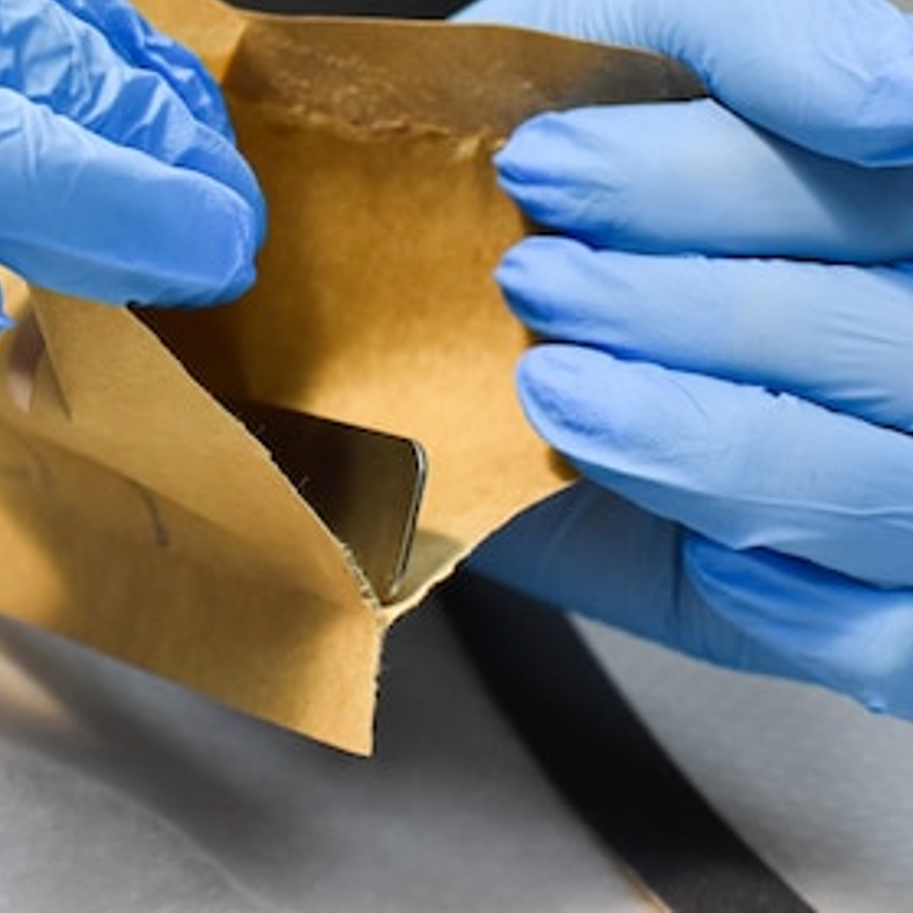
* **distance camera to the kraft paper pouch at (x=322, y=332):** 19.3 inches
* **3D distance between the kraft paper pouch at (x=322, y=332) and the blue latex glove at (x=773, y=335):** 2.7 inches
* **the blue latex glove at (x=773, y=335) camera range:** 17.9 inches
